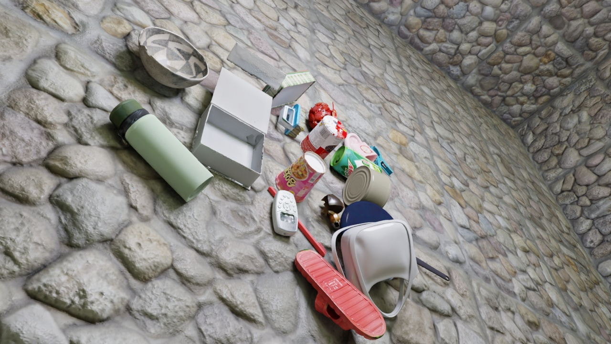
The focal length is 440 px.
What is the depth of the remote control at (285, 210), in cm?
102.7
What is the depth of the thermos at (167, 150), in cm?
88.1
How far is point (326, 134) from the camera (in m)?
1.25
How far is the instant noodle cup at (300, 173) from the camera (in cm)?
111.3
